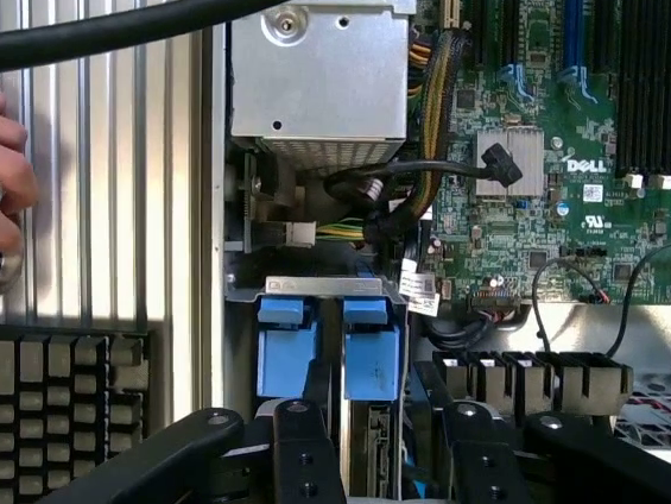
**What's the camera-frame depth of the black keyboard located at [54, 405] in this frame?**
That's 31.5 cm.

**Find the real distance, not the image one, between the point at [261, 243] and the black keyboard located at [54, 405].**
Best guess: 22.7 cm.

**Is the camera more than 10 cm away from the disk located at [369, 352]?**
Yes.

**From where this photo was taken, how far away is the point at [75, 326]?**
Looks like 34.4 cm.

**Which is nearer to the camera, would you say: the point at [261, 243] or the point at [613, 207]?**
That would be the point at [261, 243].

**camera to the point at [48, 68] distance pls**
Close to 33.0 cm.

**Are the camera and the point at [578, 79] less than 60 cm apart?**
Yes.

